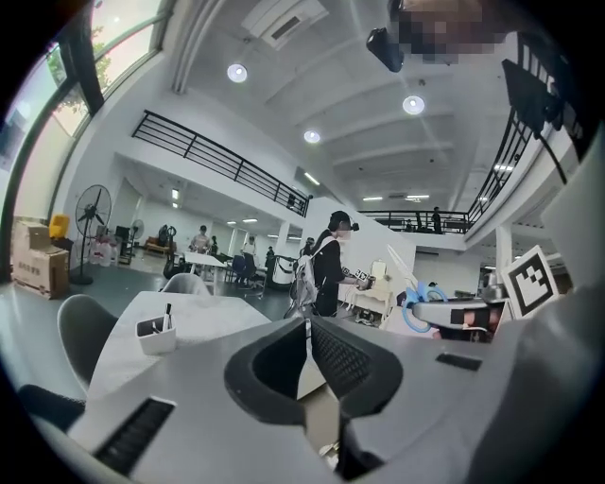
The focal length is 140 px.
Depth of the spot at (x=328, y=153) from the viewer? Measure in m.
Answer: Somewhere near 5.599 m.
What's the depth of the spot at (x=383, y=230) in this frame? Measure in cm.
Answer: I'd estimate 355.1 cm.
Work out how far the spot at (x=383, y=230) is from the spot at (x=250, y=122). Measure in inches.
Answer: Straight line: 202.4 in.
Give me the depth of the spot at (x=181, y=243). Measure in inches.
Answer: It's about 233.2 in away.
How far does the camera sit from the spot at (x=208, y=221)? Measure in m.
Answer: The depth is 6.732 m.
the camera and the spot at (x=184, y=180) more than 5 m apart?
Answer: nope
